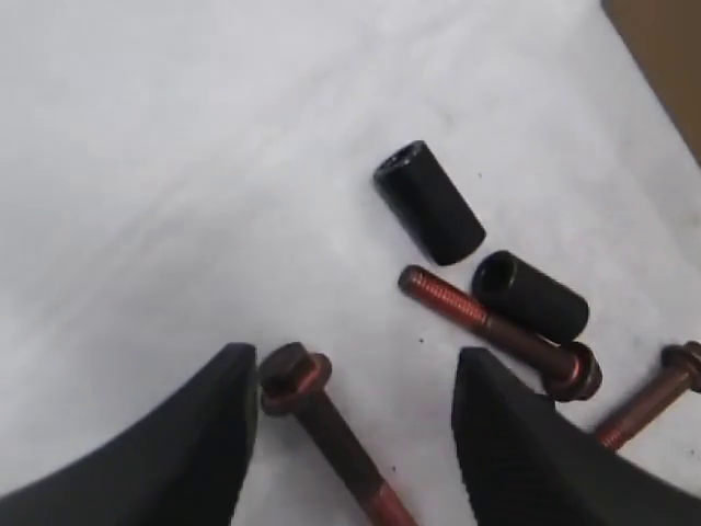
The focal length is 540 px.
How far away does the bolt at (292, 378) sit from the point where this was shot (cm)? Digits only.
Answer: 13.5
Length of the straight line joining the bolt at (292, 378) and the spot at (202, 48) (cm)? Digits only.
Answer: 8.9
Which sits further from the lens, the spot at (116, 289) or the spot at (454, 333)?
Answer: spot at (454, 333)
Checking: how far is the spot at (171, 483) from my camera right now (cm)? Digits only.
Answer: 6.8
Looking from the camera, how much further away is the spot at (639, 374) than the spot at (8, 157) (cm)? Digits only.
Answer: 7.8
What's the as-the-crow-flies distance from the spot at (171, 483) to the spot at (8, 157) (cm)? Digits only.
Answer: 9.5
